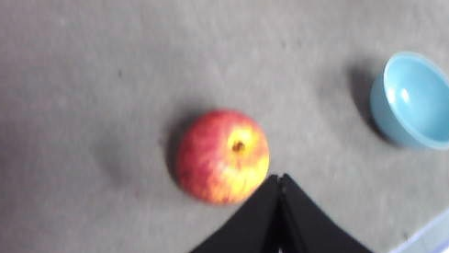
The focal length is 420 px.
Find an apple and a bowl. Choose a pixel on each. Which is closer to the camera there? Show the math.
Apple: at (221, 156), depth: about 34.1 cm
Bowl: at (419, 100), depth: about 53.2 cm
Compare the depths: 34.1 < 53.2
Answer: apple
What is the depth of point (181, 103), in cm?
39.5
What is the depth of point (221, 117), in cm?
36.0
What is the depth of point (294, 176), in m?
0.419
